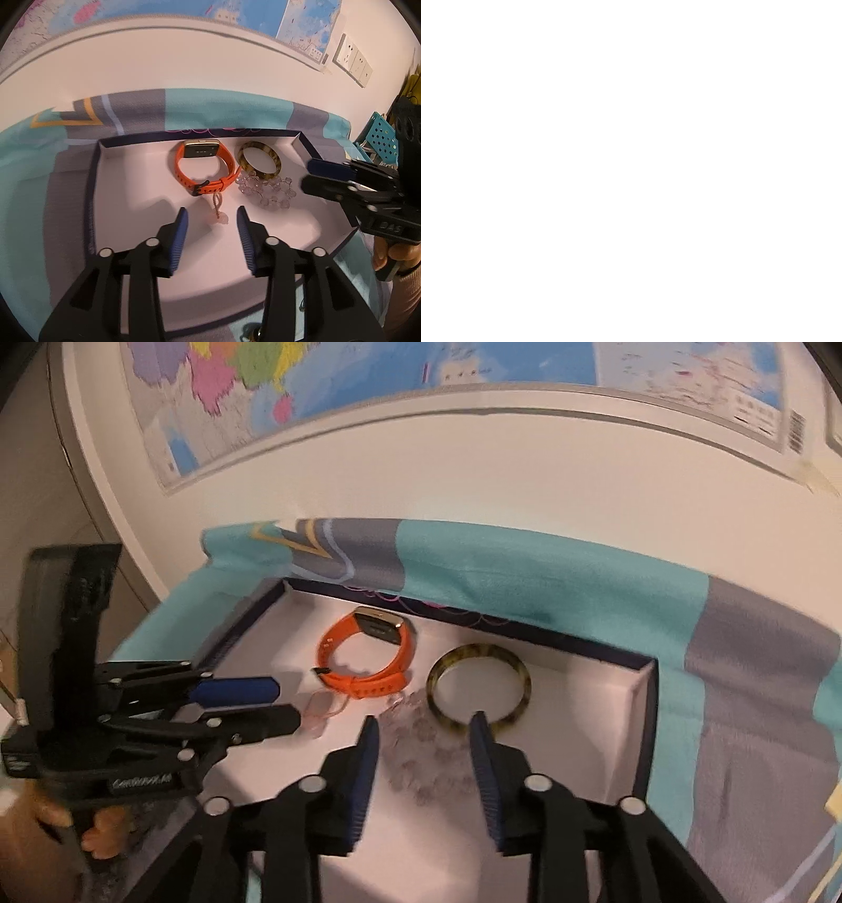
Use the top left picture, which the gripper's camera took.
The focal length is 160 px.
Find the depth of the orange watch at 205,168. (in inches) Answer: 7.3 inches
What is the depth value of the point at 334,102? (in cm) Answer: 33.4 centimetres
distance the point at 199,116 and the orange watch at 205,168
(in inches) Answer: 4.0 inches
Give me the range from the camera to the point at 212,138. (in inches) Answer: 7.8 inches
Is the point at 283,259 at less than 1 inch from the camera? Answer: no
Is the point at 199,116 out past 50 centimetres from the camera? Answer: no
